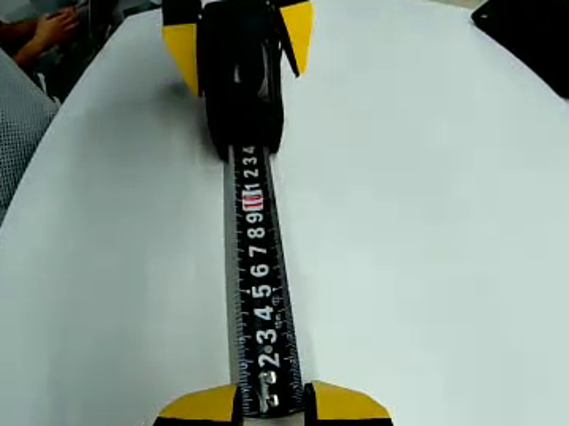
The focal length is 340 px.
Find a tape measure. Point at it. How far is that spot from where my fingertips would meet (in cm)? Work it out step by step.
Where the fingertips would meet: at (286, 372), depth ≈ 12.5 cm
Tape measure: at (265, 331), depth ≈ 12.9 cm
Forward = object depth - fingertip depth = 12.9 - 12.5 = 0.4 cm
Right of the fingertips ≈ -0.8 cm
Down from the fingertips ≈ -1.7 cm
Distance = √(forward² + right² + down²) = √(0.4² + (-0.8)² + (-1.7)²) = 1.9 cm
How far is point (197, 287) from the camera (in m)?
0.156
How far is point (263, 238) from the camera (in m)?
0.157
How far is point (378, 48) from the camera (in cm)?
30.4
